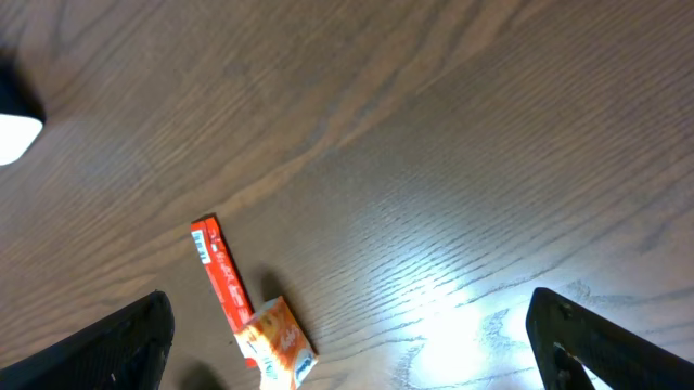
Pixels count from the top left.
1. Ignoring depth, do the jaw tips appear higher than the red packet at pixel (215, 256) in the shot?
No.
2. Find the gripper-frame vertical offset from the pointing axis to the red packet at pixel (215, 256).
You'd move 124 mm down.
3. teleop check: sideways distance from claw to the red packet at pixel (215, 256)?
125 mm to the left, approximately.
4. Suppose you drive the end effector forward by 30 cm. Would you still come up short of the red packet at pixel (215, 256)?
no
